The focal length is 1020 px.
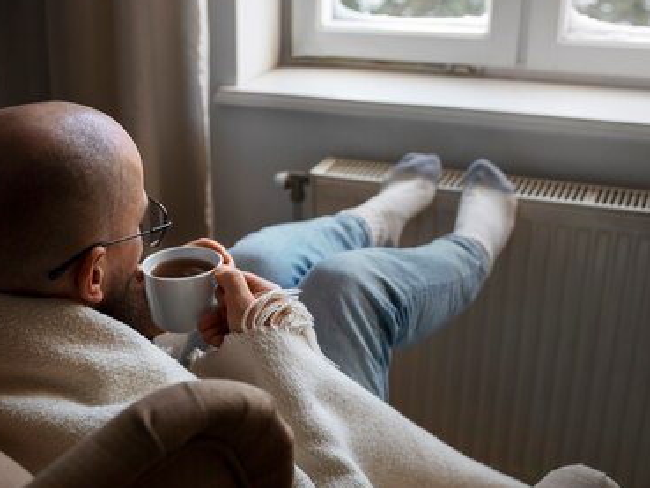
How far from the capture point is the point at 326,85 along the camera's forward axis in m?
2.00

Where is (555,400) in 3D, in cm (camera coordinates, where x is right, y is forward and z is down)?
(41, 184, 28)

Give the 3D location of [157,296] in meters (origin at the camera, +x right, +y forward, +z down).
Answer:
(-0.18, 1.08, 0.06)

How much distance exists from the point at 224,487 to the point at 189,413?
82 mm

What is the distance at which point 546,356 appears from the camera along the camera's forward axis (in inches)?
71.5

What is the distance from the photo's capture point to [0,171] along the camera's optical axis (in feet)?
2.90

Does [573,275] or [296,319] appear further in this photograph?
[573,275]

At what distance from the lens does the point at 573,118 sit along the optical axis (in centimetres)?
176

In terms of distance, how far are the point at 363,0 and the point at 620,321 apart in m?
0.83

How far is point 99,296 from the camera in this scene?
971 mm

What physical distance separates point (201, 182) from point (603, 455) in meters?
0.88

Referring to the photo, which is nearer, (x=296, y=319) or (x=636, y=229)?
(x=296, y=319)

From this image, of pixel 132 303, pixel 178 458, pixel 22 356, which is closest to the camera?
pixel 178 458

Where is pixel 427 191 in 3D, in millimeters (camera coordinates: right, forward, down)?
(175, 1773, -90)

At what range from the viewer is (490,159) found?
186 cm

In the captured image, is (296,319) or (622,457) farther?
(622,457)

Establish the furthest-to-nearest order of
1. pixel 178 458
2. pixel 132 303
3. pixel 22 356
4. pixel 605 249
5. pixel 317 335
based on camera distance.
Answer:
pixel 605 249 > pixel 317 335 > pixel 132 303 > pixel 22 356 > pixel 178 458

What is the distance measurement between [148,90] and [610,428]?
1.01 m

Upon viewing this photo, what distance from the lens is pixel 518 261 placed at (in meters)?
1.79

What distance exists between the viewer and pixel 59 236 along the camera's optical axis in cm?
92

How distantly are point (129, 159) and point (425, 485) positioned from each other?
19.8 inches

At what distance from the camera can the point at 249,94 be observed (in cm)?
194

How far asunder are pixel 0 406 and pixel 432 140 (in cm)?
119
